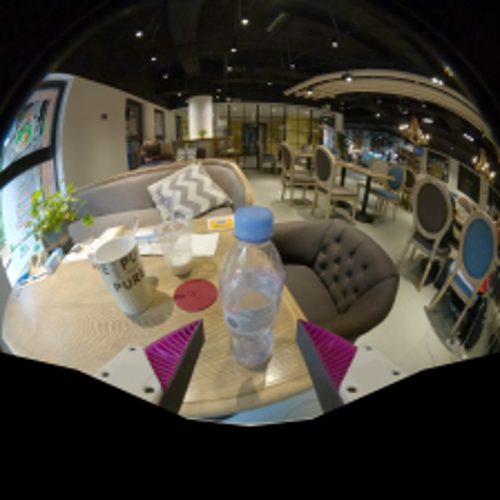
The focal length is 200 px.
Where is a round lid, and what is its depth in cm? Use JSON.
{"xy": [253, 224], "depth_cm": 15.4}
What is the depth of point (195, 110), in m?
3.98
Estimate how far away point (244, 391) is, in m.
0.21
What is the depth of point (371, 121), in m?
4.76
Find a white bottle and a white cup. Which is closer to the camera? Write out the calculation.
White bottle: pixel (253, 273), depth: about 16.4 cm
White cup: pixel (119, 262), depth: about 25.4 cm
Comparison: 16.4 < 25.4
Answer: white bottle
